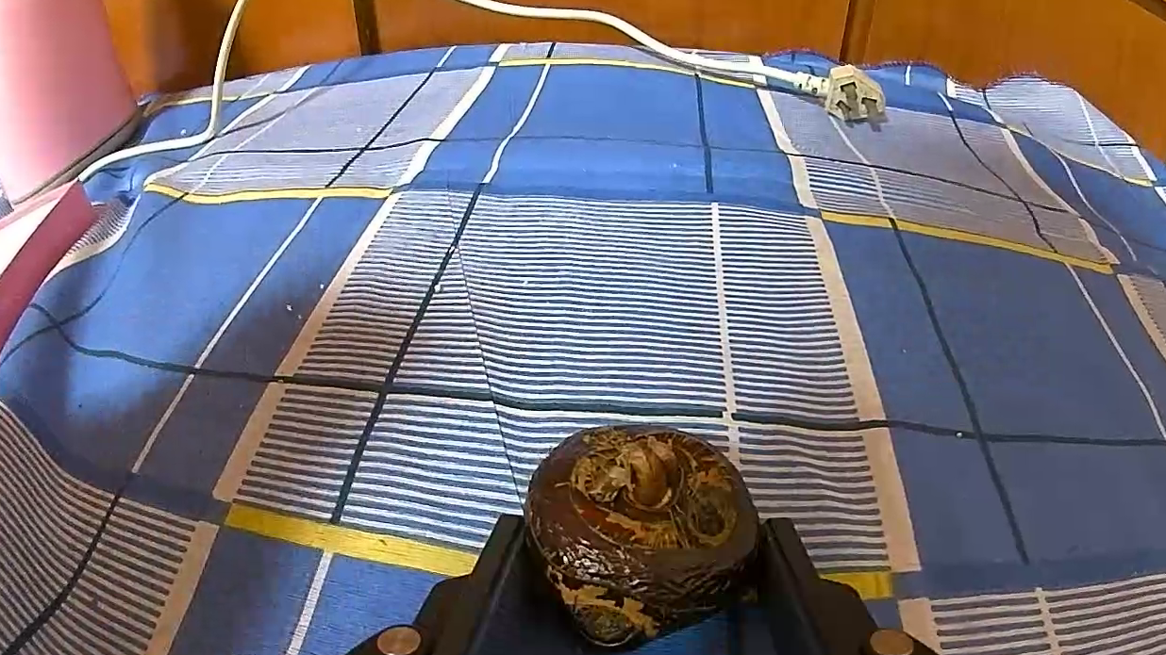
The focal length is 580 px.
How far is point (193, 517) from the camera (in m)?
0.115
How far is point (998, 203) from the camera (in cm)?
24.8
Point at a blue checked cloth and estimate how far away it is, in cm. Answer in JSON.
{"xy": [1030, 397], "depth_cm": 16.0}
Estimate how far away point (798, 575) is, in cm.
9.4
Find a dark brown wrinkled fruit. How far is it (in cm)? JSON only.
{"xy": [642, 520], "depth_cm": 10.2}
